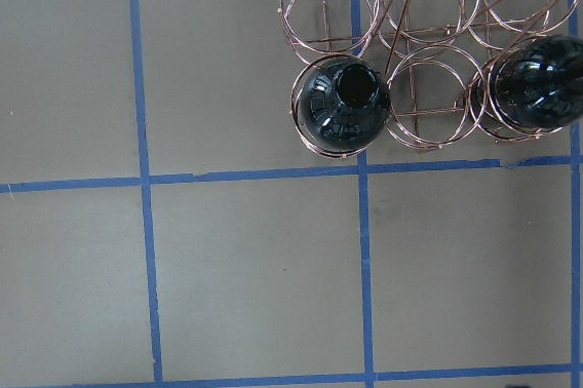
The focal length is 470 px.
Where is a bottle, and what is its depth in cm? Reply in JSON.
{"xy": [344, 95], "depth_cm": 27.5}
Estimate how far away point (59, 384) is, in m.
0.55
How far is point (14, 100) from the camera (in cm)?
52.7
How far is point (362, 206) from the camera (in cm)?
53.4
